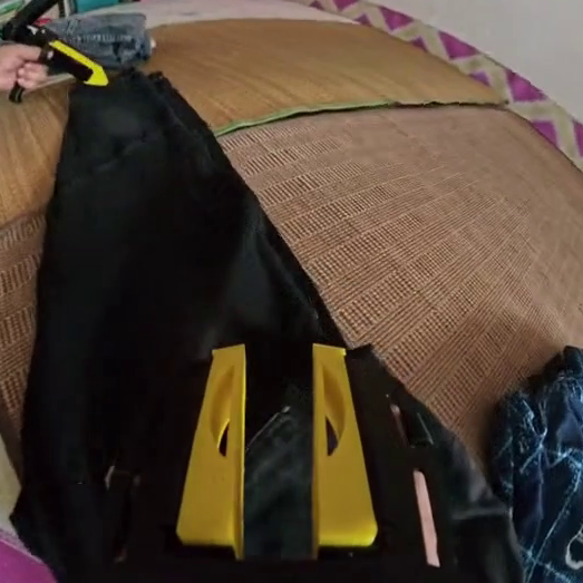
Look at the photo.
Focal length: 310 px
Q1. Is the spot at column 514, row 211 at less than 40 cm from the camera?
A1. no

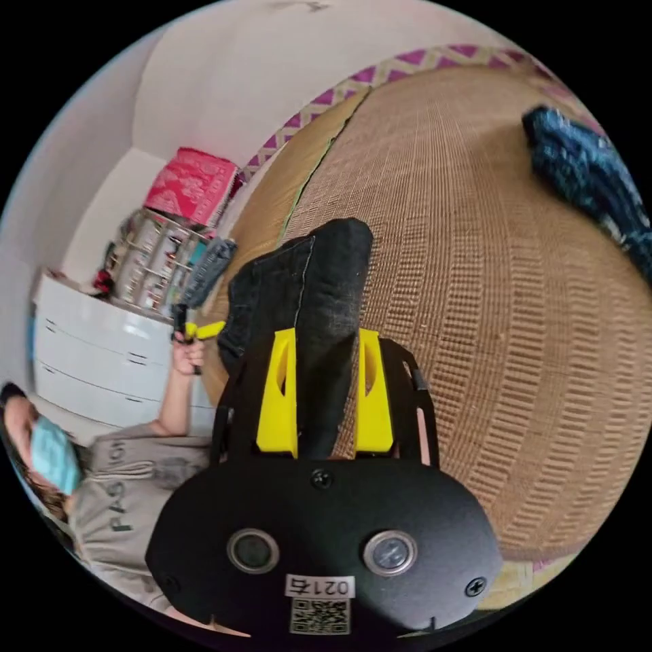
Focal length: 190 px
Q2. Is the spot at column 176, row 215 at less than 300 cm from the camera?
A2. yes

